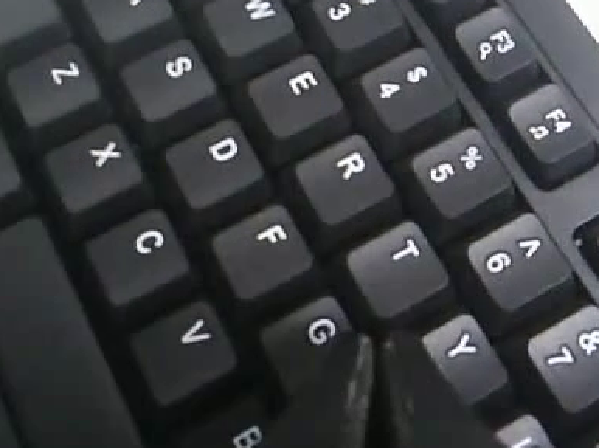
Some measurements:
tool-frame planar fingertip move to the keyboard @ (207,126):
0.030 m to the left / 0.039 m up
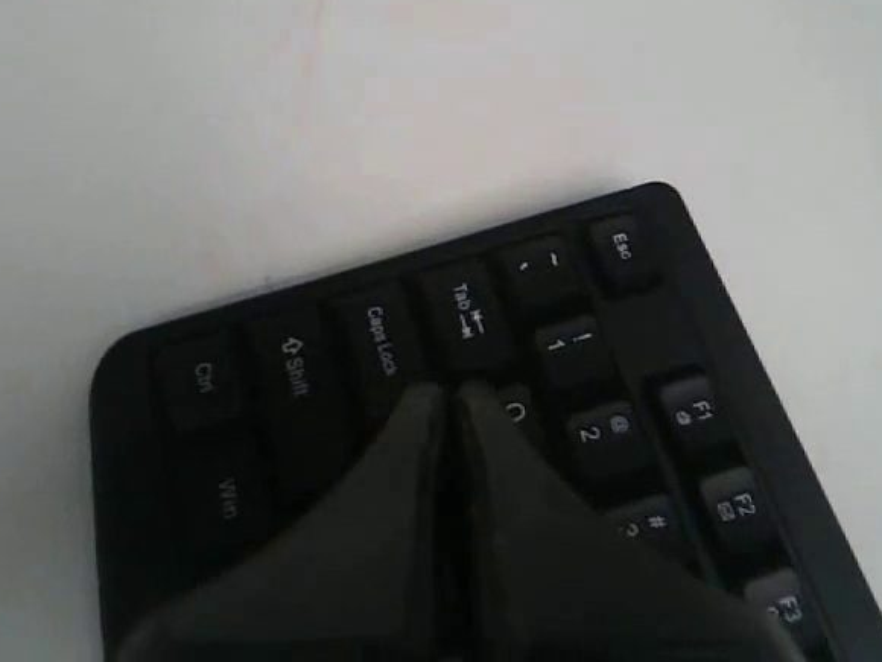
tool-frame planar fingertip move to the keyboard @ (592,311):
0.033 m to the right / 0.007 m up
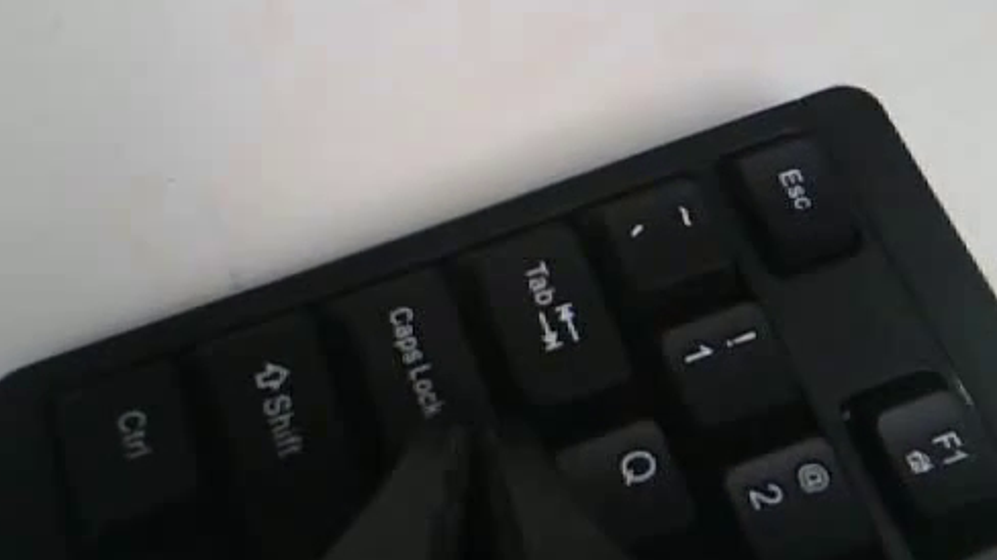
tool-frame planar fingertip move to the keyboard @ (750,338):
0.037 m to the right / 0.018 m up
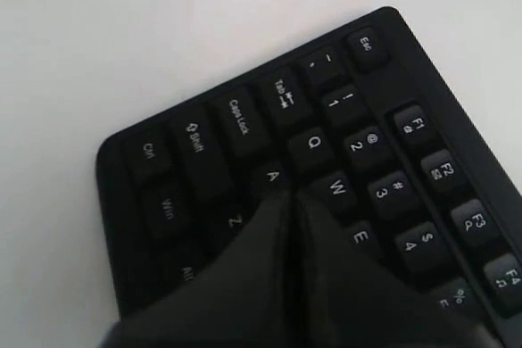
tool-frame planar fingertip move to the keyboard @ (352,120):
0.024 m to the right / 0.016 m up
